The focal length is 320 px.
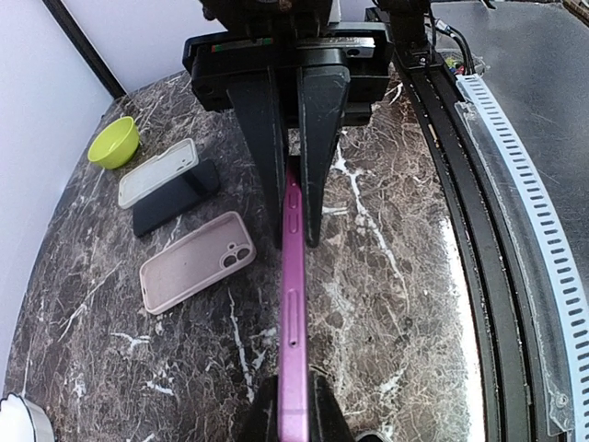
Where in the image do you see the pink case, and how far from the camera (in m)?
(195, 261), 0.362 m

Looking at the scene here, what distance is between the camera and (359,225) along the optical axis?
327 mm

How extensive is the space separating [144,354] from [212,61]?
322 millimetres

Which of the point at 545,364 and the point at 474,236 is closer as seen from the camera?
the point at 545,364

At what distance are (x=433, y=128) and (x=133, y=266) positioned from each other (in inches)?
17.31

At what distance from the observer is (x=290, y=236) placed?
11.3 cm

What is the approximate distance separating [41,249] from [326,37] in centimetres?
64.2

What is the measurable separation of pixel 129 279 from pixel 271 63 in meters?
0.360

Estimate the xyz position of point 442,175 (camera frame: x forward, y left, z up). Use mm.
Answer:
(327, -177, 53)

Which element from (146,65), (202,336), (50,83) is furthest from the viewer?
(146,65)

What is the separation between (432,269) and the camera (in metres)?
0.278

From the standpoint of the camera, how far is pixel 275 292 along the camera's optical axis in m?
0.315

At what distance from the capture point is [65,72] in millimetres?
615

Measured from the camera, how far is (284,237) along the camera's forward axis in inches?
4.44

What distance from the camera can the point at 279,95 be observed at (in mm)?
130

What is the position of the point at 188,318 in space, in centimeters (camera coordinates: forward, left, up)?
(32.7, 10.9, -10.6)

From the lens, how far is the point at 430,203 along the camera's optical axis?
0.314 m

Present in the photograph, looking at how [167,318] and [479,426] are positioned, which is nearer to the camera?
[479,426]
